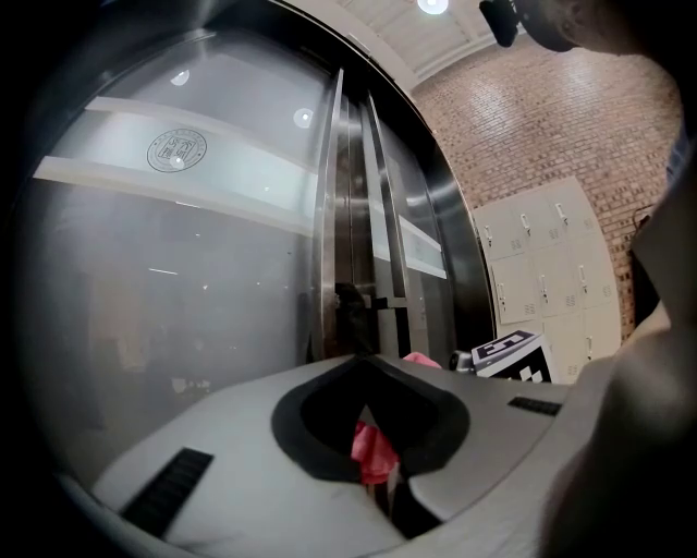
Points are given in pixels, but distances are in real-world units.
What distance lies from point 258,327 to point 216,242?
16.6cm

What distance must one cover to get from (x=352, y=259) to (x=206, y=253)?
31.4 centimetres

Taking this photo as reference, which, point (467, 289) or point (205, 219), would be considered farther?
point (467, 289)

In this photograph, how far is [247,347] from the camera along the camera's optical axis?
9.23 inches

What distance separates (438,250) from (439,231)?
19.5cm

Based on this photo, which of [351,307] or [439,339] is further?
[439,339]

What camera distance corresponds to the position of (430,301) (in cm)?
73.9

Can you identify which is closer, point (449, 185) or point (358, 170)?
point (358, 170)

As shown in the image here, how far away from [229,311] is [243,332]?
4.3 cm

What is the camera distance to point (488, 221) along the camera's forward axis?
987 mm

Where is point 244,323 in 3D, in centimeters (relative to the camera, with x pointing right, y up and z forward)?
(-18.5, -8.0, 24.0)

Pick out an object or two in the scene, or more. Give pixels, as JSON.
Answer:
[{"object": "brick wall", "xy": [545, 131]}, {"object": "pink scrap", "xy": [373, 452]}]

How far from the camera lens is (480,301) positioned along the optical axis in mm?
840

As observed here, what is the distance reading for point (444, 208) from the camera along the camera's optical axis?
1.070 meters

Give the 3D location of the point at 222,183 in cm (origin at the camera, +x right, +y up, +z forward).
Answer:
(-25.9, 18.0, 24.6)

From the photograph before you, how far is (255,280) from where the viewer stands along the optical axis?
268 mm

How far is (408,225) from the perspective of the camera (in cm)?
75.6

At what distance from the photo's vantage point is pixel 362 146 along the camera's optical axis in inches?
23.59
